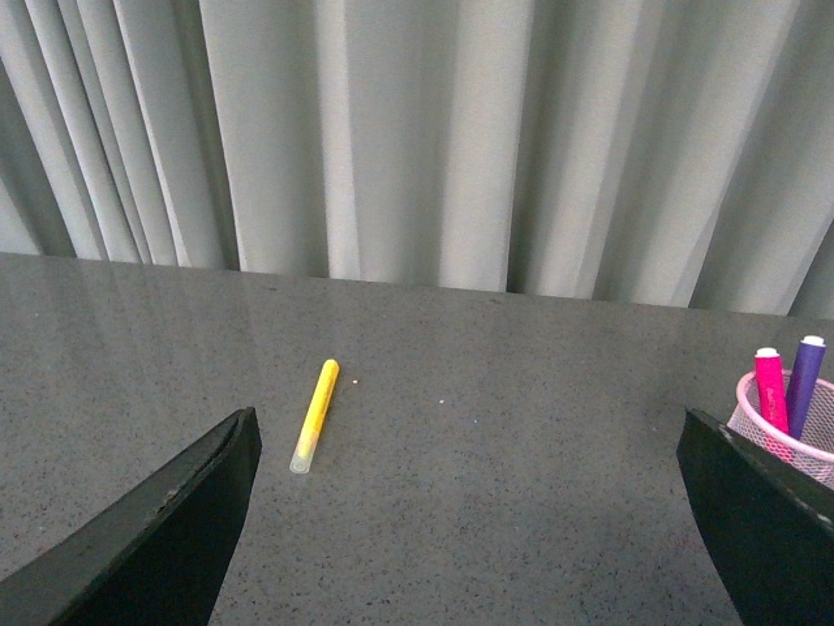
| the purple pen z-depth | 0.37m |
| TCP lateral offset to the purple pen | 0.28m to the right |
